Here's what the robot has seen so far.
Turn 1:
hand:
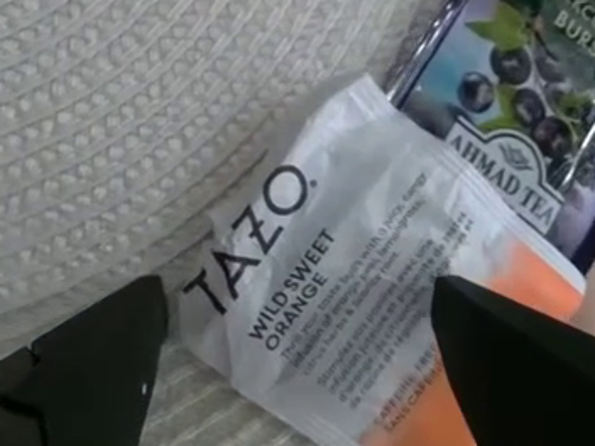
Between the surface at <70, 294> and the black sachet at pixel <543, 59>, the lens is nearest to the surface at <70, 294>.
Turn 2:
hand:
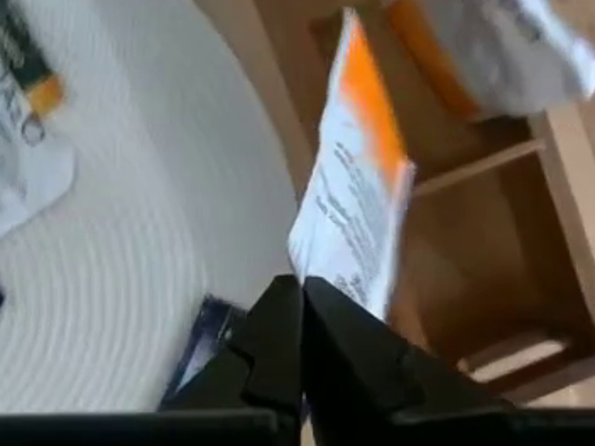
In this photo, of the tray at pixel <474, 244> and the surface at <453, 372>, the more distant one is the tray at pixel <474, 244>.
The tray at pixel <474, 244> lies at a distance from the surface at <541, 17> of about 0.110 meters.
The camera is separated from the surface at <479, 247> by 0.253 meters.
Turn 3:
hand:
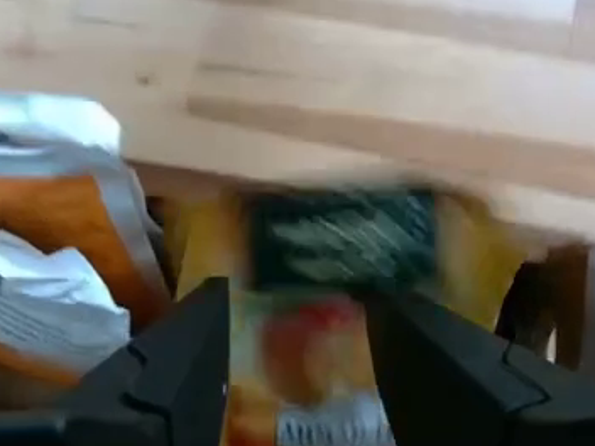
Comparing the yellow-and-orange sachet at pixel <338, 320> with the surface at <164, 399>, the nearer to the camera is the surface at <164, 399>.
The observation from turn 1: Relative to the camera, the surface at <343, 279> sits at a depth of 0.105 meters.
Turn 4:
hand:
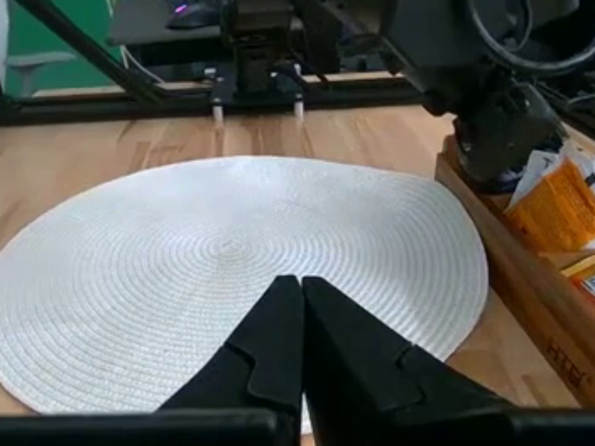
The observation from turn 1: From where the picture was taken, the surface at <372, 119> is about 0.105 meters away.
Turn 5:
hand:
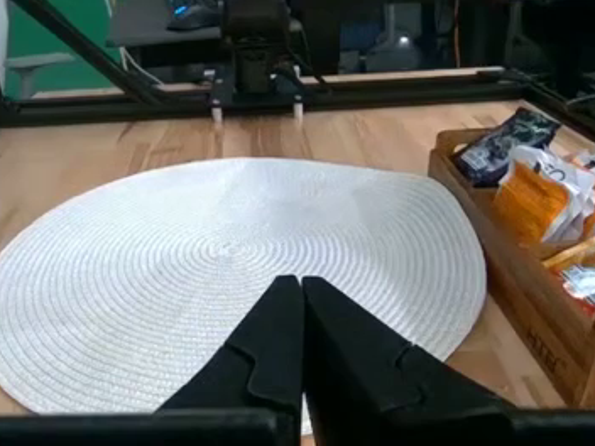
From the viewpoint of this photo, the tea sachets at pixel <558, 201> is 0.359 meters away.
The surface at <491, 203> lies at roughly 0.406 meters from the camera.
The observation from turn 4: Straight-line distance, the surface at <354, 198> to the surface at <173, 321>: 0.217 meters.
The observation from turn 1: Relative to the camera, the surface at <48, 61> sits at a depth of 0.095 meters.
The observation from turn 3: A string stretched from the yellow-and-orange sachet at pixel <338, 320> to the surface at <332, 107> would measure 0.083 meters.
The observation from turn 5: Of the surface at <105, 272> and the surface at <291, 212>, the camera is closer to the surface at <105, 272>.
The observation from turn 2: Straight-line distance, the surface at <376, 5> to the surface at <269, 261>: 0.116 meters.
